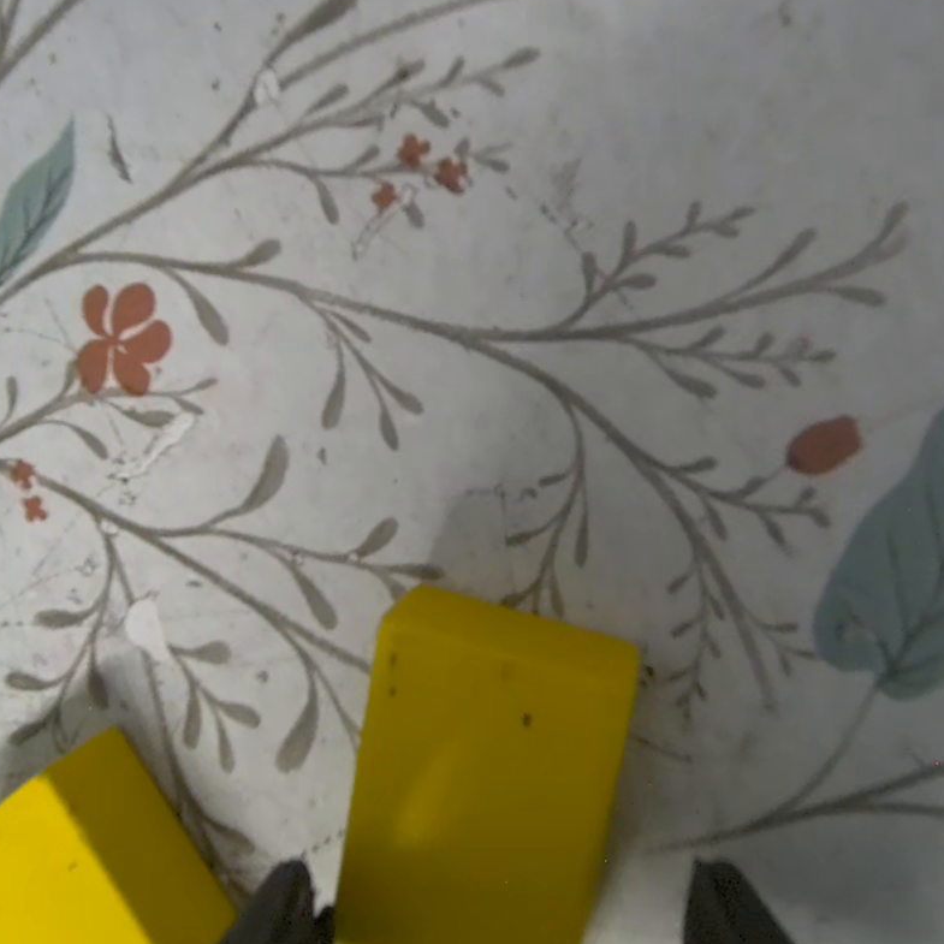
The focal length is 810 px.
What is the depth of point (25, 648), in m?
0.124
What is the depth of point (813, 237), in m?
0.094
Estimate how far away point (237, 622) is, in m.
0.115
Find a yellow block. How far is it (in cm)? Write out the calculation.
Position in the image: (503, 695)
Opposite edges: (344, 862), (590, 909)
Span in the image = √((590 - 344)² + (909 - 862)²) = 250 px
Real span ≈ 2.9 cm
Distance = focal length × real span / span in the image = 810 × 2.9 / 250 = 9.4 cm
